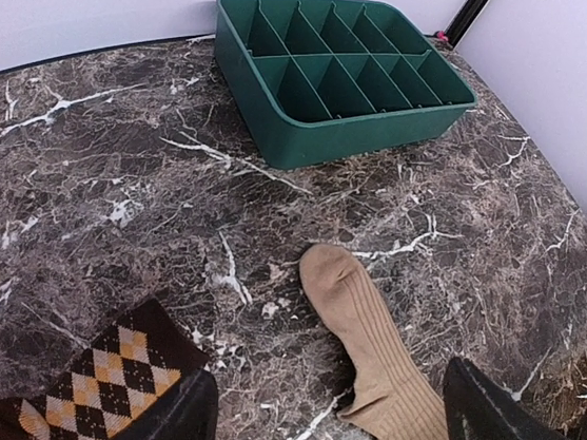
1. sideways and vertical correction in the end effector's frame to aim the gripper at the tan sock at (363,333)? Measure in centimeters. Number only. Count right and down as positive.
[+3.3, +15.4]
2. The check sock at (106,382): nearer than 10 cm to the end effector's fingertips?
no
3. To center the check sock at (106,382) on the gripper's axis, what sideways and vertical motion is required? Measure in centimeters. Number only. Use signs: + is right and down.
[-16.1, +12.7]
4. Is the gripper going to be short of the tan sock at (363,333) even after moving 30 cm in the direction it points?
no
